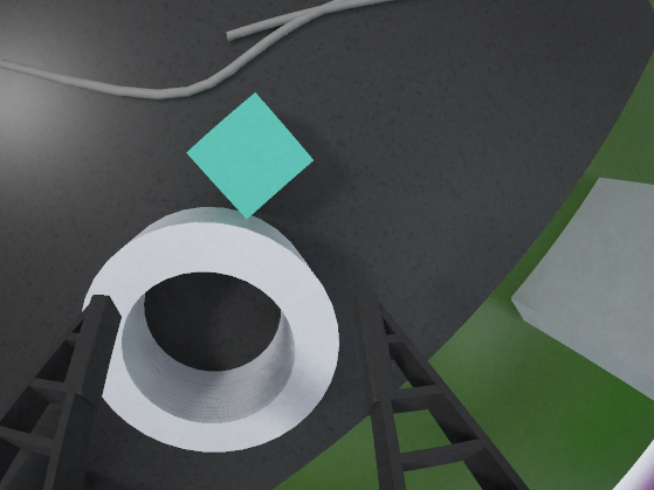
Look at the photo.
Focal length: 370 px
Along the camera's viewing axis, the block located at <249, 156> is 6 inches out.
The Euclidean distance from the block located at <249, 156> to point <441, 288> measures 6 inches.
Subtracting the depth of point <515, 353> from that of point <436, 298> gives -48 inches.
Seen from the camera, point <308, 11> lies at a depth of 7 inches.
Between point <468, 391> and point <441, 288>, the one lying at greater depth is point <468, 391>.
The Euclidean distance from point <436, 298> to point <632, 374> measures 42 inches.
